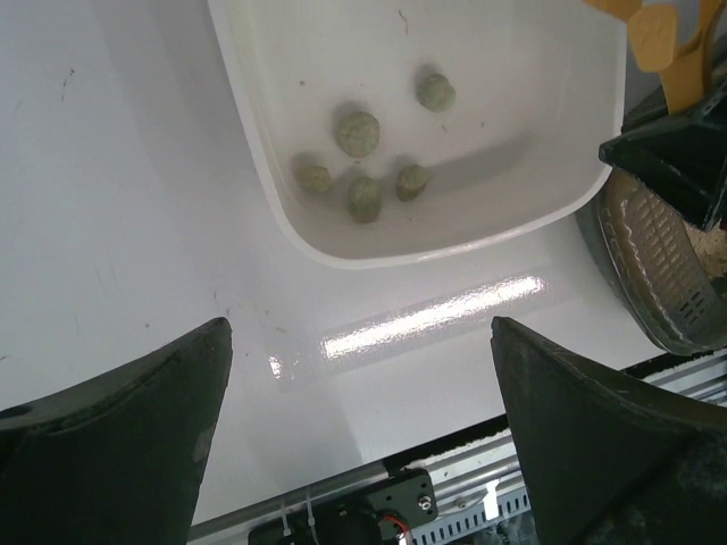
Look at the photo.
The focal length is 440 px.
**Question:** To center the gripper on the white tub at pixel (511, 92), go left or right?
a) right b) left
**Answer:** a) right

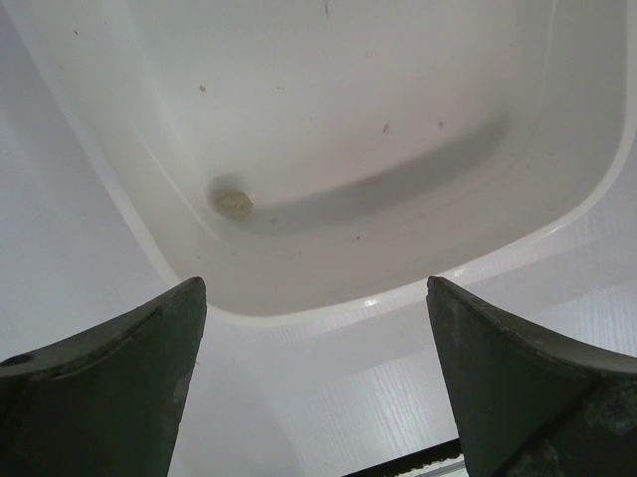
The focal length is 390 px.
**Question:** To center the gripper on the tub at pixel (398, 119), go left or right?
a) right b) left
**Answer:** a) right

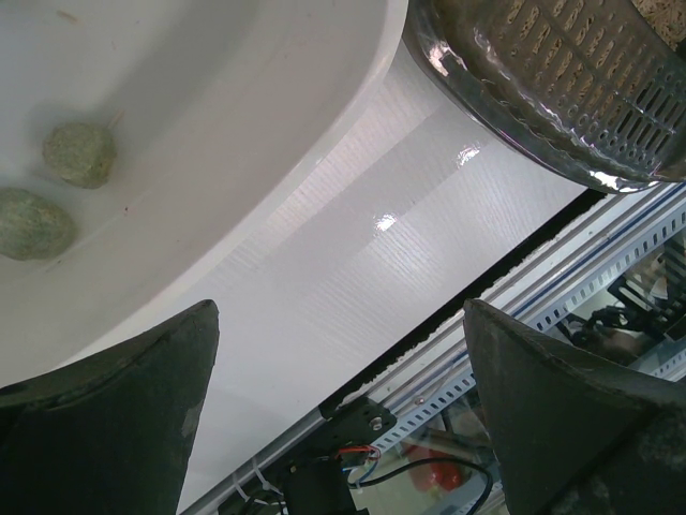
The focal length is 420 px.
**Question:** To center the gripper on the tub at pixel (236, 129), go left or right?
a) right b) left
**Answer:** b) left

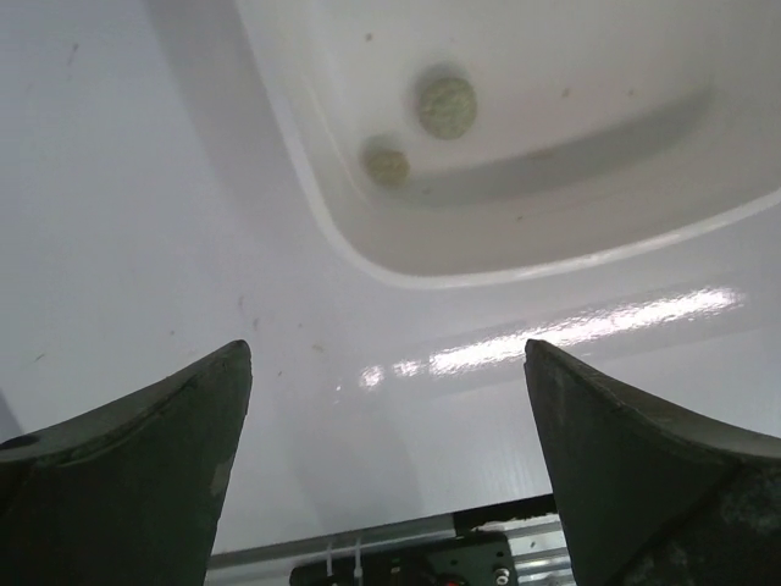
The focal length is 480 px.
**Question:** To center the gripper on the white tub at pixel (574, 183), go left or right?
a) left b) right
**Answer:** b) right

